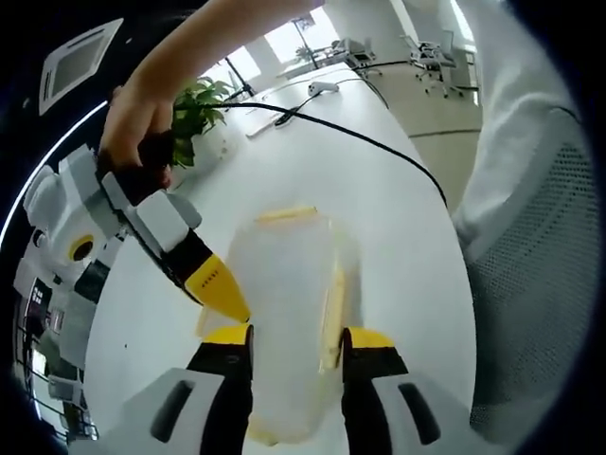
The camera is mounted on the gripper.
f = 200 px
How far is pixel (223,318) to pixel (386,74)?
Options: 12.218 metres | 4.481 metres | 7.400 metres
4.481 metres
Determine whether pixel (151,294) is positioned farther from the camera than pixel (171,316).
Options: Yes | No
Yes
How far does pixel (274,389) lie from the point of view of this shot?
Options: 0.073 metres | 0.153 metres
0.153 metres
In this picture, how far from the camera is pixel (345,100)?
Options: 0.491 metres | 0.230 metres | 0.050 metres | 0.108 metres
0.491 metres
Does pixel (223,318) lie farther from the camera than pixel (386,74)?
Options: No | Yes
No
Could you tell me how far apart pixel (151,294) and pixel (273,231) really are?
Options: 1.104 metres | 0.323 metres | 0.598 metres | 0.175 metres
0.323 metres
Please report the distance between the lens and pixel (273,231).
Options: 0.156 metres | 0.280 metres | 0.506 metres
0.280 metres
